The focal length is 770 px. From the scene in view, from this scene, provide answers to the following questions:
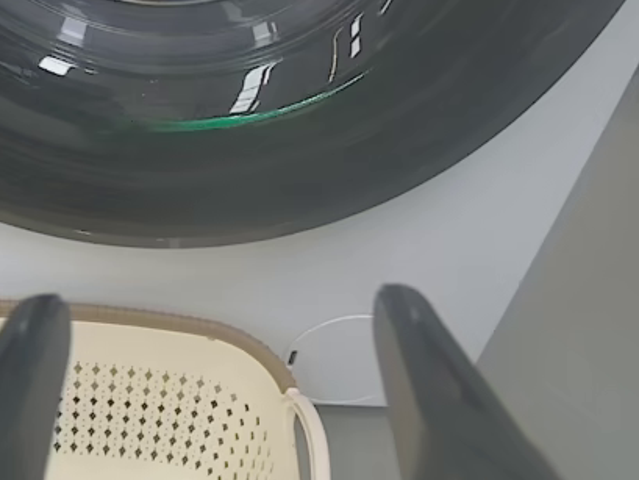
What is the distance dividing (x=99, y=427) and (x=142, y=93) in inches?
10.35

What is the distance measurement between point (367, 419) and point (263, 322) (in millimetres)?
157

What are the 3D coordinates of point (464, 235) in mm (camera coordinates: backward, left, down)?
(-522, -95, -3)

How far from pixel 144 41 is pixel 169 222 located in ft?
0.34

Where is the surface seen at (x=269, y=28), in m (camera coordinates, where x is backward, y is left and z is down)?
(-0.411, 0.027, -0.115)

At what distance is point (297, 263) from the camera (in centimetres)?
51.5

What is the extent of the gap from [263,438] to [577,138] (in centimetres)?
27.4

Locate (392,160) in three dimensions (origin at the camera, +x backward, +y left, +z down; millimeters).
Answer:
(-409, -38, -42)

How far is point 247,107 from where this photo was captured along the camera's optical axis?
15.89 inches

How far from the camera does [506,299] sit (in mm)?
574

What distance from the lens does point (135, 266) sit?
1.616ft

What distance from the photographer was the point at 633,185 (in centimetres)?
105.9

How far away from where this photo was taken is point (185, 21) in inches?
16.02

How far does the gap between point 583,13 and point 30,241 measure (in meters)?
0.34

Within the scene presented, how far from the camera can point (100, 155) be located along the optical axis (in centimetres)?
39.9

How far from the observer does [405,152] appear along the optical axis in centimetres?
40.7

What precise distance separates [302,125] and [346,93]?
1.12 inches

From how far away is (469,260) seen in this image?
21.22 inches
